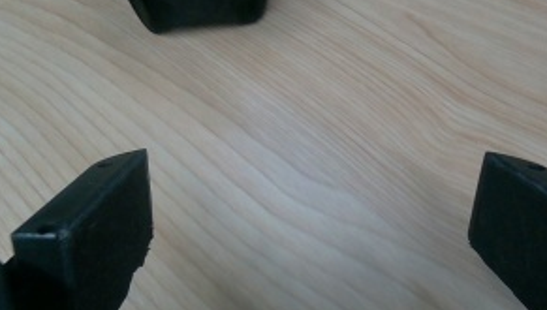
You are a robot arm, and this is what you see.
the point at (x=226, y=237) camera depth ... 5.3in.
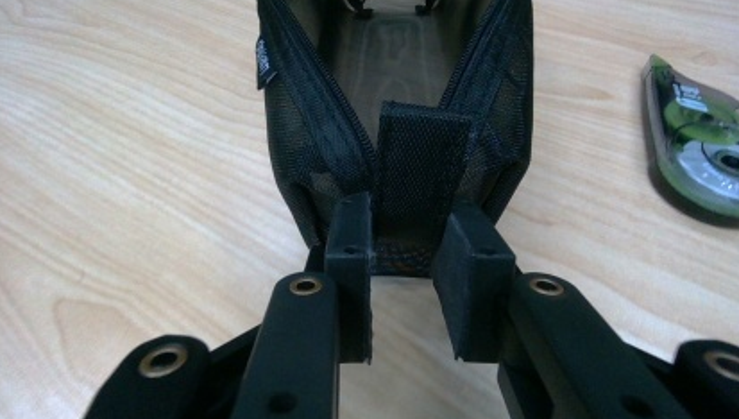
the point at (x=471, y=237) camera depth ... 3.1in.
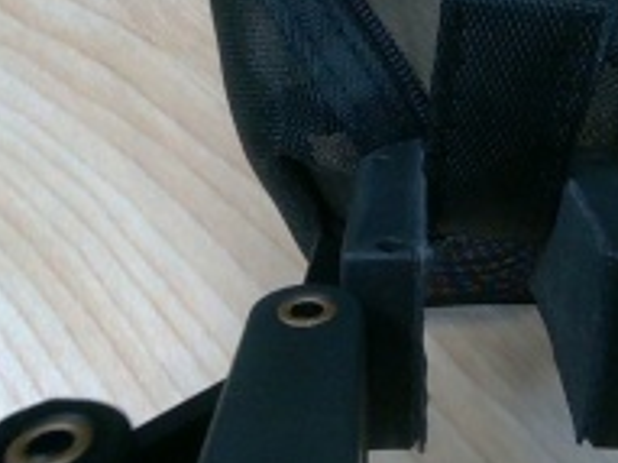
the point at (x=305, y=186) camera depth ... 3.9in.
